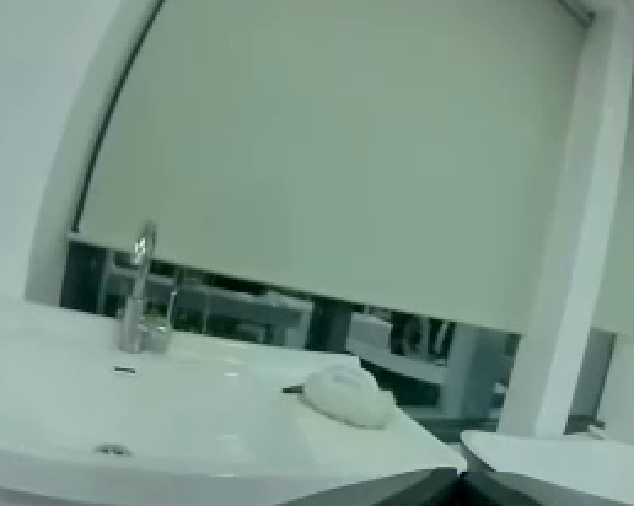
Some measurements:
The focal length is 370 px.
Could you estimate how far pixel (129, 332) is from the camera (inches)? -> roughly 29.9 inches
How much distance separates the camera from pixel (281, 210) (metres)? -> roughly 1.083 metres
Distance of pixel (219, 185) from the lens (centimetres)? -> roughly 104.1 centimetres
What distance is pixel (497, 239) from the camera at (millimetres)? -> roughly 1275 millimetres
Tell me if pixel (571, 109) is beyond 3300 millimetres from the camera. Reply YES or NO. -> NO
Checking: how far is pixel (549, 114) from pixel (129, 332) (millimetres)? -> roughly 1632 millimetres
